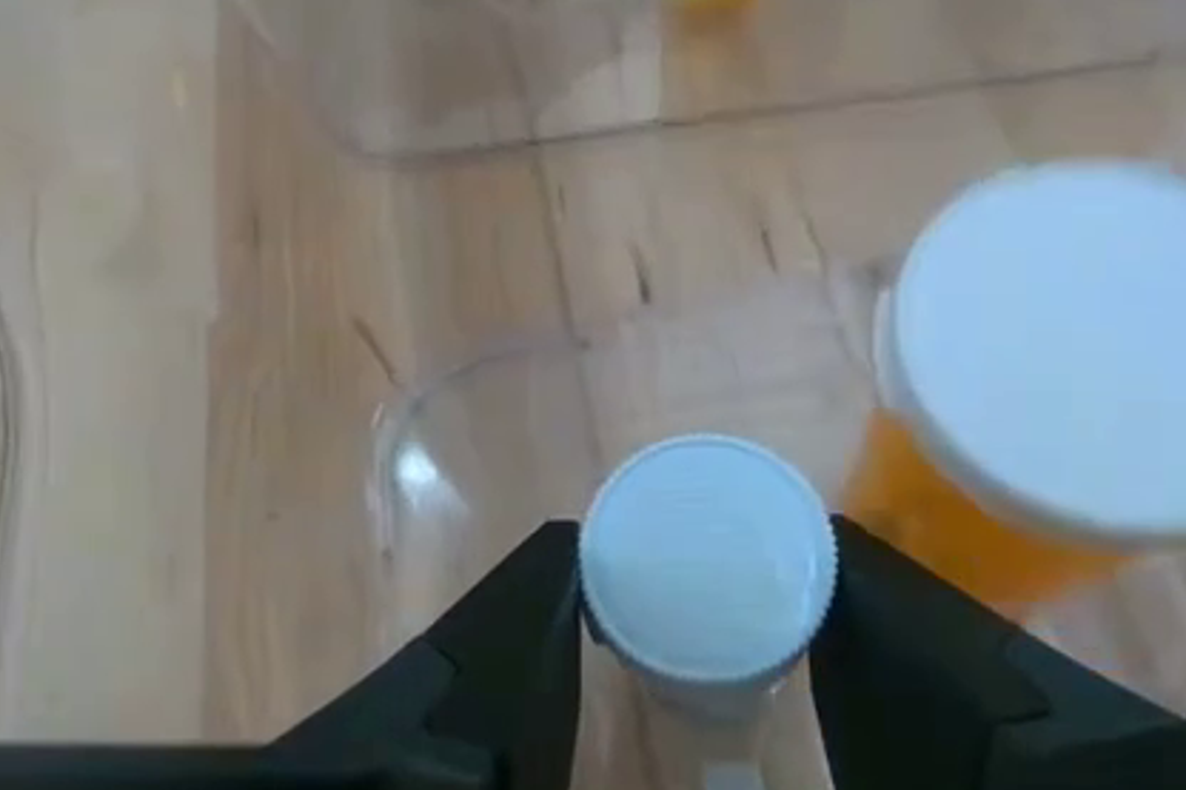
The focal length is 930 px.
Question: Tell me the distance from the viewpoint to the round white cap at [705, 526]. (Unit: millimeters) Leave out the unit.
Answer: 99

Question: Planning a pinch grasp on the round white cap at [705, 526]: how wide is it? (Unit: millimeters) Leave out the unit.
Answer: 26

